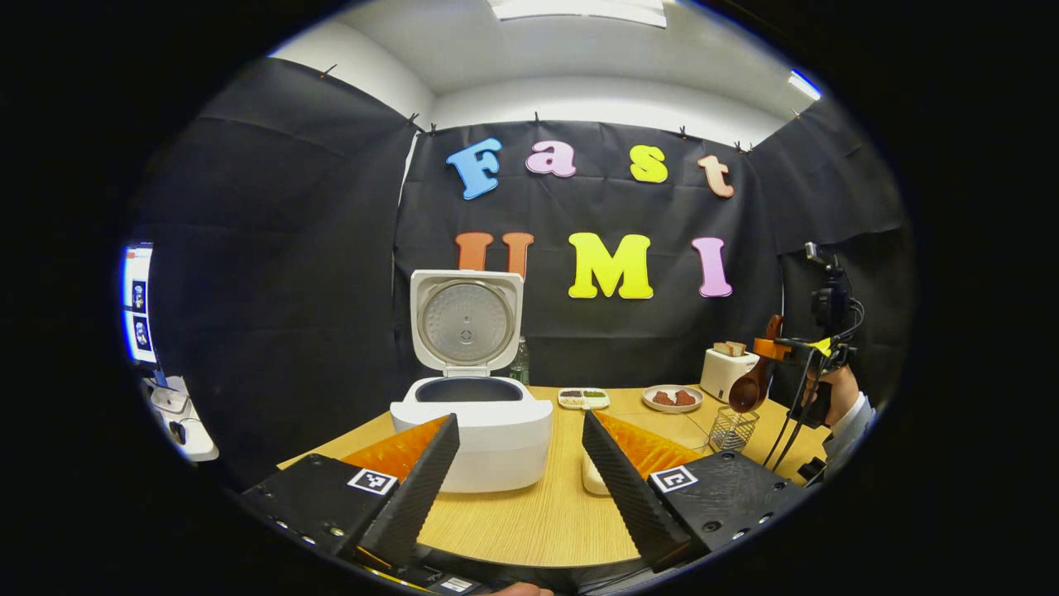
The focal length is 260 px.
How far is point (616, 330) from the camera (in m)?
1.018
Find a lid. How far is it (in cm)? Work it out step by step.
Location: (465, 309)
Edges: (411, 323), (519, 323)
Size in pixels = 519 - 411 = 108 px
True size ≈ 22.2 cm
Depth = focal length · true size / size in pixels = 260 · 22.2 / 108 = 53.4 cm
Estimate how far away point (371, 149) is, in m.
0.832
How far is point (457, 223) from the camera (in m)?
1.131
